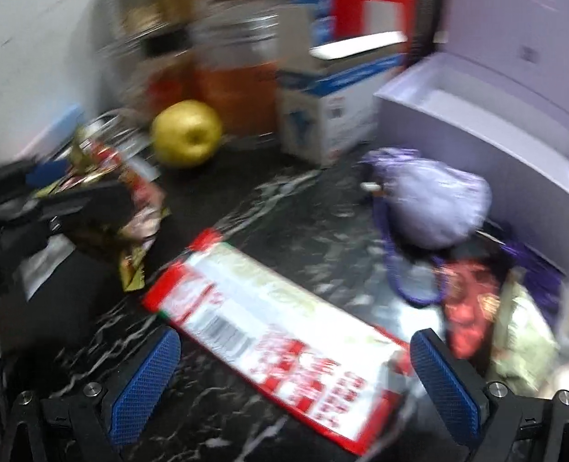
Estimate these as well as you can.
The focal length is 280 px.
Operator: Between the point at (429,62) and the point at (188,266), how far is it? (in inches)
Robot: 11.6 in
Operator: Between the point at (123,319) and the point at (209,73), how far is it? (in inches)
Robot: 7.1 in
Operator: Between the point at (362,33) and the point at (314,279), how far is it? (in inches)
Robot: 8.8 in
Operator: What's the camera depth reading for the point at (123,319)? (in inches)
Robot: 5.6 in
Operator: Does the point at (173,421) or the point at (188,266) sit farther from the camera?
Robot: the point at (188,266)
